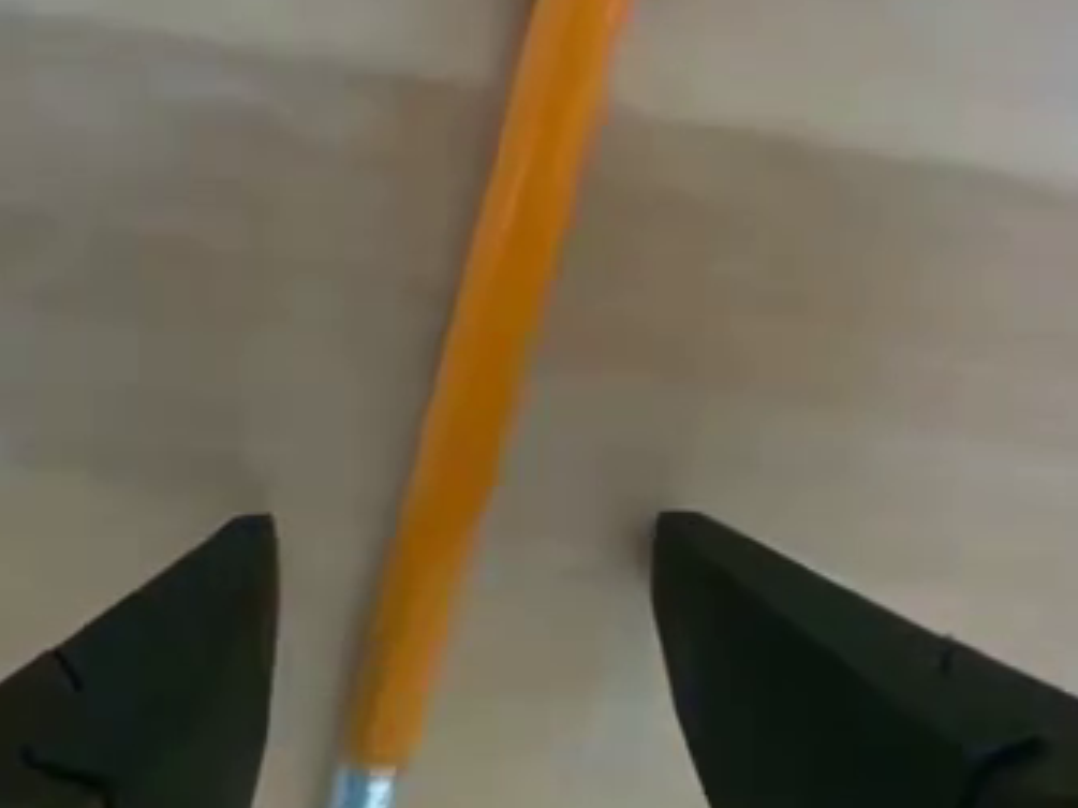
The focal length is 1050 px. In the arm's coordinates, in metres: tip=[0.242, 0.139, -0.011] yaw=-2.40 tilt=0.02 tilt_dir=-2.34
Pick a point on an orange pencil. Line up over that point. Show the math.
Orange pencil: at (493, 336)
Spot straight below the gripper: (496, 576)
Gap right in the picture ≈ -0.001 m
Gap up in the picture ≈ 0.027 m
Picture right, in the arm's axes = (cos(yaw), sin(yaw)) = (cos(-2.40), sin(-2.40)) = (-0.737, -0.675)
Picture up, in the arm's axes = (-sin(yaw), cos(yaw)) = (0.675, -0.737)
Move = gap right × picture right + gap up × picture up = -0.001 × (-0.737, -0.675) + 0.027 × (0.675, -0.737) = (0.019, -0.019) m
New position = tip + move = (0.242, 0.139) + (0.019, -0.019) = (0.261, 0.120) m
Length of the move = √(0.019² + (-0.019)²) = 0.027 m
Already lined up (within 0.02 m)? 0.027 ≥ 0.02, so no
